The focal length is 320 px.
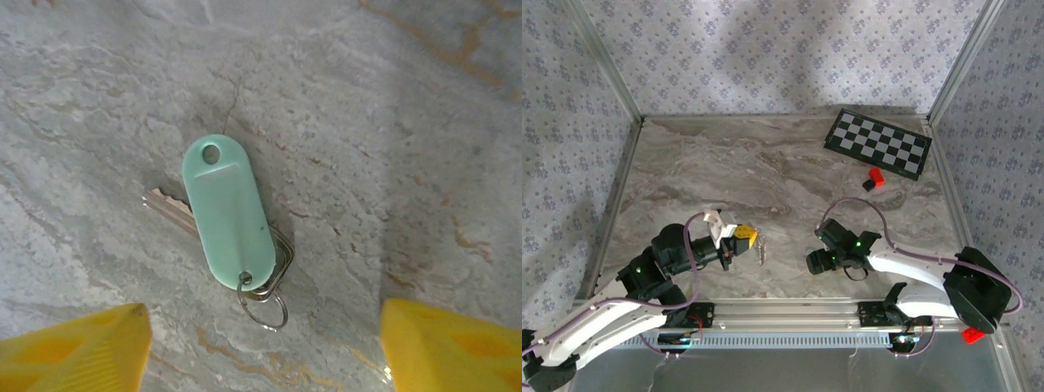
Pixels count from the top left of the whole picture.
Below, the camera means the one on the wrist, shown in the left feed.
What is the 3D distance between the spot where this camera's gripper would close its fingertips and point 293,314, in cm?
1.3

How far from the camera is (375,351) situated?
0.098m

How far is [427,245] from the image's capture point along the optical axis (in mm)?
90

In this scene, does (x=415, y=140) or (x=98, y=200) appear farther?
(x=98, y=200)

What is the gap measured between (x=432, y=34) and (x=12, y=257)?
6.46 inches

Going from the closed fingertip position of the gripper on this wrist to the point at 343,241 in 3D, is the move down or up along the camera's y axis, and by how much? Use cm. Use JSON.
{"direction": "up", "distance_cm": 2.2}

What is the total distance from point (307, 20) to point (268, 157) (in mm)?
40

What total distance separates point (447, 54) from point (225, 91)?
0.061 metres

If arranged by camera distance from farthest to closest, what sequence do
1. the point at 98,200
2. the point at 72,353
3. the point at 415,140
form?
1. the point at 98,200
2. the point at 415,140
3. the point at 72,353

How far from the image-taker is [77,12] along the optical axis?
0.341ft

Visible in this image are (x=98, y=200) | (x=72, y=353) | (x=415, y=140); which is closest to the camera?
(x=72, y=353)

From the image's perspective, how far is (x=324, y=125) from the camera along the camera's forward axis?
0.092 m

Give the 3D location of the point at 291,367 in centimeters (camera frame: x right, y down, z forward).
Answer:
(1.0, 5.6, 10.5)

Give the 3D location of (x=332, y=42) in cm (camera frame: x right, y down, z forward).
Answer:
(2.0, -4.3, 8.8)

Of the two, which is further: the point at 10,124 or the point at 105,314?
the point at 10,124

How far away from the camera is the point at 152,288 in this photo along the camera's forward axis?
4.43 inches

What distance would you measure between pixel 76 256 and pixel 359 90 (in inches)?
4.45

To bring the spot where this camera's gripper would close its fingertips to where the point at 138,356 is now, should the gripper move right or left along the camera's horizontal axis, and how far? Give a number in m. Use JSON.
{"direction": "left", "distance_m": 0.035}

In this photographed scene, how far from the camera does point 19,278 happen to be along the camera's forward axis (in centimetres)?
12.6

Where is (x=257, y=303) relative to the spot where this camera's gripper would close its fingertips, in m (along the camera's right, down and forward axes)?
(-0.002, 0.000, 0.011)

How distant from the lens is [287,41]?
0.091 m

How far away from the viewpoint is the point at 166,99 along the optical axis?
0.332 feet

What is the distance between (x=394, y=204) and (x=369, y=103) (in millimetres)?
29

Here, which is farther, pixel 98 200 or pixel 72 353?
pixel 98 200

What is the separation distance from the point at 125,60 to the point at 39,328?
0.110m

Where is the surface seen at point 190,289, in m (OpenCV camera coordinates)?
(-0.024, 0.032, 0.109)

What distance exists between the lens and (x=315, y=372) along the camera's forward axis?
0.103m
